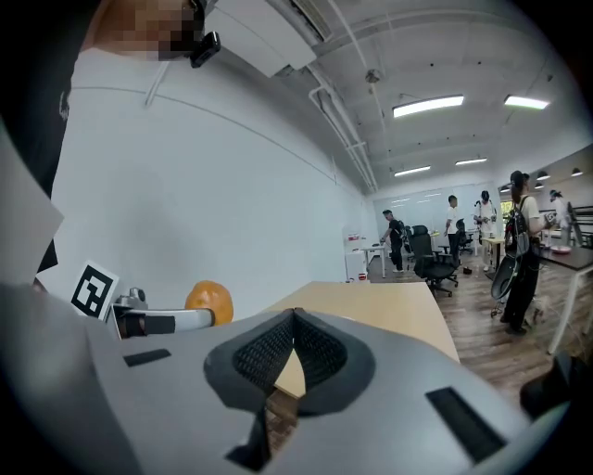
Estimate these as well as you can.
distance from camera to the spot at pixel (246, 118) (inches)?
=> Approx. 34.3 in
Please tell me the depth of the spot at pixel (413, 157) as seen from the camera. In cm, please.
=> Approx. 338.7 cm
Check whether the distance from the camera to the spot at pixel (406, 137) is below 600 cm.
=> Yes
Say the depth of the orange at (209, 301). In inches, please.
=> Approx. 5.9 in
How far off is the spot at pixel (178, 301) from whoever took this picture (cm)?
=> Approx. 47.3 cm
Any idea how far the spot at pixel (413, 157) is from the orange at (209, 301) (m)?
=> Approx. 5.732 m
